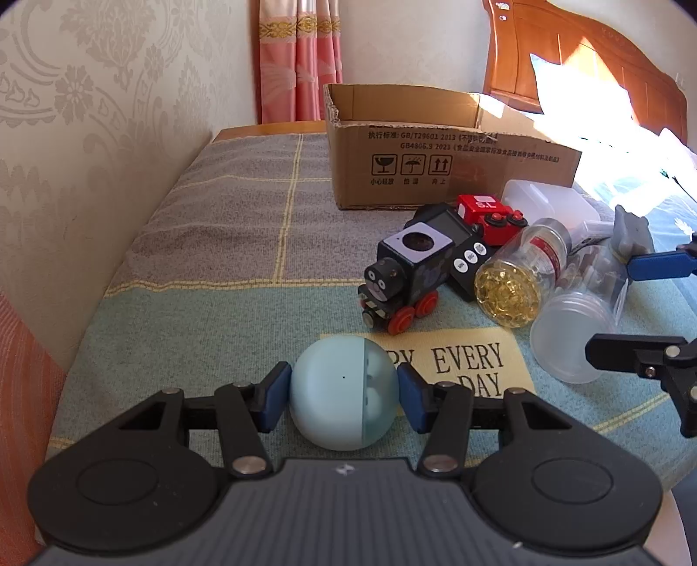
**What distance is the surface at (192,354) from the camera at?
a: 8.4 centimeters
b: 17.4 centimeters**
b

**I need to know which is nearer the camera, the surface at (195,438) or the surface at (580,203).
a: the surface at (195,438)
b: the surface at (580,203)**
a

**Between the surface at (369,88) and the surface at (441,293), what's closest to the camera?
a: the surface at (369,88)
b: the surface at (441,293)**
b

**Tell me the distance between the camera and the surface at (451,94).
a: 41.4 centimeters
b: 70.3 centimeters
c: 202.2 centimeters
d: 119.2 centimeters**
a

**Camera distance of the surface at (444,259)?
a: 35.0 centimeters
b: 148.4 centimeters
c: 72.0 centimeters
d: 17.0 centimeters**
d

